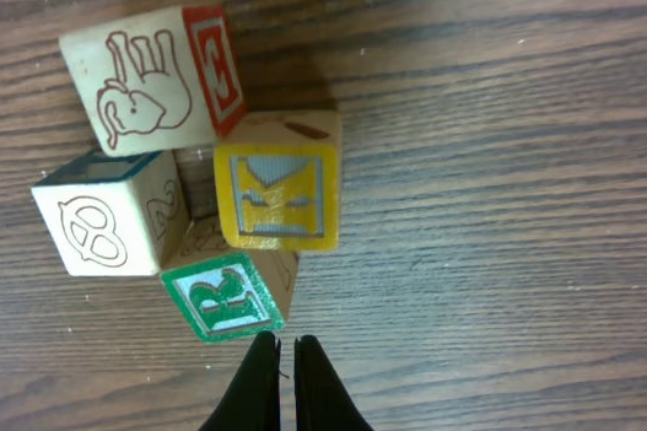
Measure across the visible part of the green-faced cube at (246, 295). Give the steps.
Physical size ≈ 3.8 cm
Opposite edges: (171, 261), (287, 314)
Size in the image = √((287 − 171)² + (314 − 261)²) = 128 px
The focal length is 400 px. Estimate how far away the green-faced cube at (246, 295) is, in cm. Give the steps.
Depth = focal length × physical size ÷ size in the image = 400 × 3.8 ÷ 128 = 11.9 cm
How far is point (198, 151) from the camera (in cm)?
13.0
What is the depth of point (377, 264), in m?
0.141
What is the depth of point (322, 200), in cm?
9.8
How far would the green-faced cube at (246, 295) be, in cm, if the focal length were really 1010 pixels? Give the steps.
Depth = focal length × physical size ÷ size in the image = 1010 × 3.8 ÷ 128 = 30.0 cm
